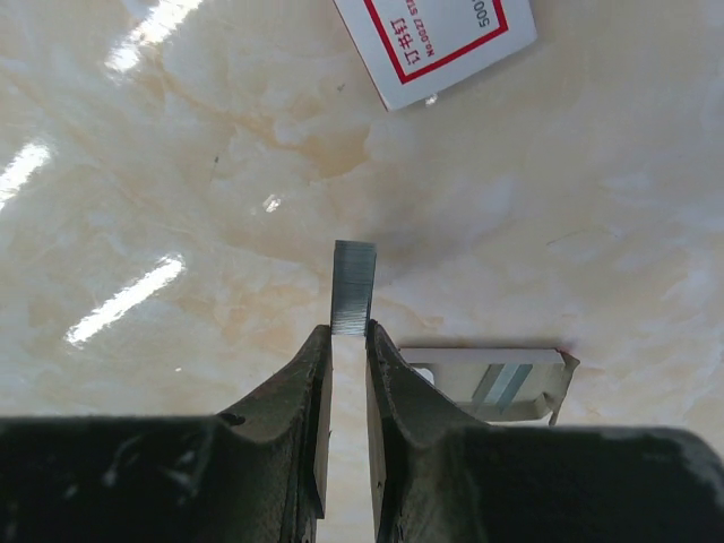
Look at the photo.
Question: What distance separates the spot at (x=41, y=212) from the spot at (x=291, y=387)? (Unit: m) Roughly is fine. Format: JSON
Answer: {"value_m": 0.11}

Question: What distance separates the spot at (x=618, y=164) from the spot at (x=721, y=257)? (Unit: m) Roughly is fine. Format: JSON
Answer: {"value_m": 0.06}

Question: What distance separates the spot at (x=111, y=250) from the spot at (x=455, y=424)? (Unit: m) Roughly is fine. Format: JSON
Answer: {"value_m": 0.14}

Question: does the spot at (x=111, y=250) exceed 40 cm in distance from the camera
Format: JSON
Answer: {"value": false}

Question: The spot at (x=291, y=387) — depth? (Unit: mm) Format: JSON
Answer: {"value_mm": 91}

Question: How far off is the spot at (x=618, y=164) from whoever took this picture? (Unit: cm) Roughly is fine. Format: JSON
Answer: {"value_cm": 13}

